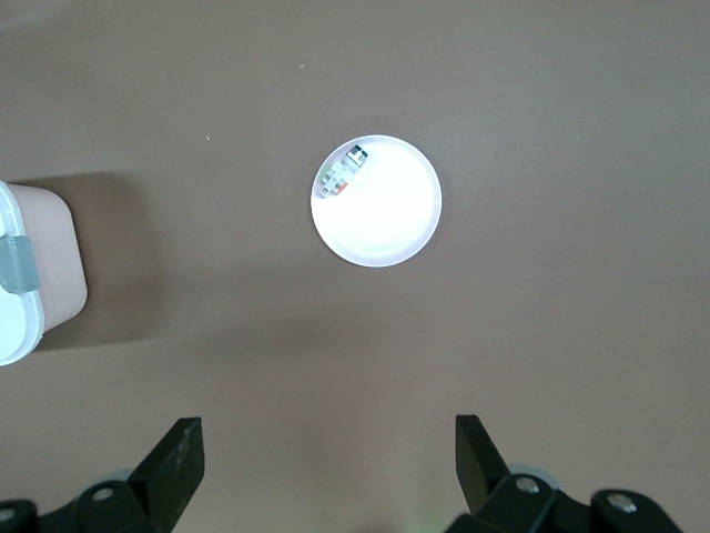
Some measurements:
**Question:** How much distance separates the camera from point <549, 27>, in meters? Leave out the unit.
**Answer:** 0.582

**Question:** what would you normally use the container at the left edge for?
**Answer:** a lidded container like that is normally used for storing things.

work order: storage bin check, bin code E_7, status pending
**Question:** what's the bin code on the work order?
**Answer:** the bin code is E_7

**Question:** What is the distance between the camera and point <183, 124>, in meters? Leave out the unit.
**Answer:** 0.612

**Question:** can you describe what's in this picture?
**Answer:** a small, partly clear object sits on a round white dish on a plain grey-brown surface, with part of a white lidded container at the left and two black gripper fingers at the bottom.

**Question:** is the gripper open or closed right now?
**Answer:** the gripper is open, with its two black fingers spread well apart.

